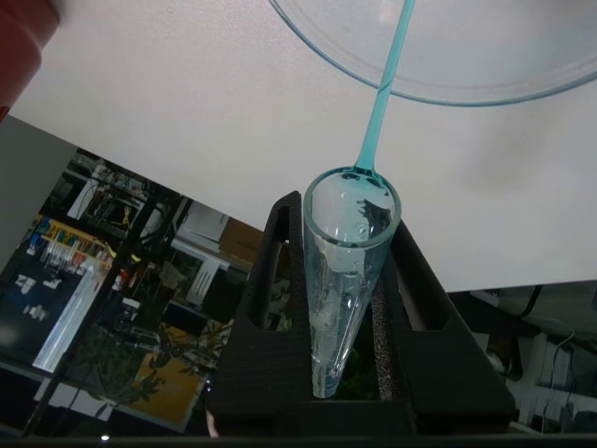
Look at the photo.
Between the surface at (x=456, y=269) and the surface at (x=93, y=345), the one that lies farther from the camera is the surface at (x=93, y=345).
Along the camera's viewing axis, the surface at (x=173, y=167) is 16 inches out.
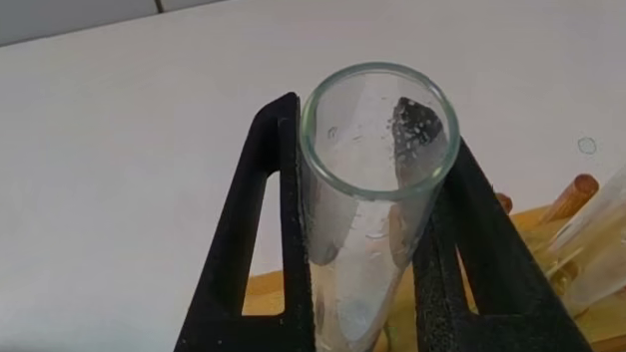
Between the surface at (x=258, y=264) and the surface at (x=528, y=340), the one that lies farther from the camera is the surface at (x=258, y=264).
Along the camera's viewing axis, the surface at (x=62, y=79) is 13 inches out.
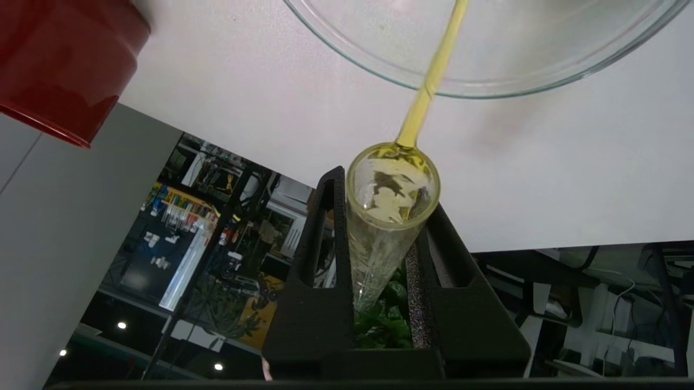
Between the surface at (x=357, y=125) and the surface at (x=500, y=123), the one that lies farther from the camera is the surface at (x=357, y=125).
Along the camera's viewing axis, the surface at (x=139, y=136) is 28 inches out.
